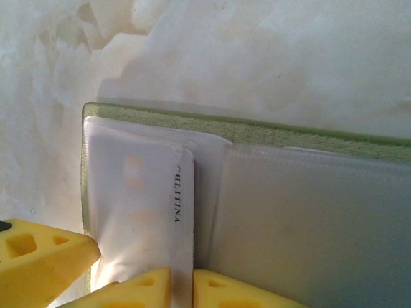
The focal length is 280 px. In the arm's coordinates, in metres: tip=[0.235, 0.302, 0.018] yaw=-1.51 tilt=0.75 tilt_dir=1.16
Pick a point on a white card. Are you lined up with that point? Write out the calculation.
White card: pixel (183, 230)
Spot straight below the gripper: (184, 281)
Error right in the picture ~ -0.001 m
Error up in the picture ~ 0.018 m
Picture right, in the arm's axes = (cos(yaw), sin(yaw)) = (cos(-1.51), sin(-1.51)) = (0.061, -0.998)
Picture up, in the arm's axes = (-sin(yaw), cos(yaw)) = (0.998, 0.061)
Move = error right * picture right + error up * picture up = -0.001 * (0.061, -0.998) + 0.018 * (0.998, 0.061) = (0.018, 0.002) m
Goal = tip + move = (0.235, 0.302) + (0.018, 0.002) = (0.253, 0.304) m
Distance to move = sqrt(0.018**2 + 0.002**2) = 0.018 m
Lined up (within 0.02 m)? 0.018 < 0.02, so yes
